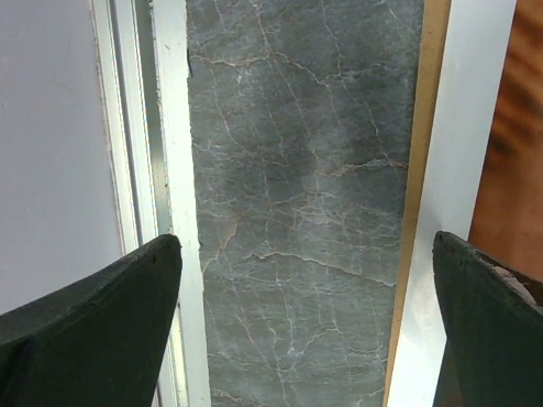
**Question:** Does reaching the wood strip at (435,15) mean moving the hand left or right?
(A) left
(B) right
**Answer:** B

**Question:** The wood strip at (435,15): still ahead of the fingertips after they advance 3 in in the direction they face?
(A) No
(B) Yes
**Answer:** A

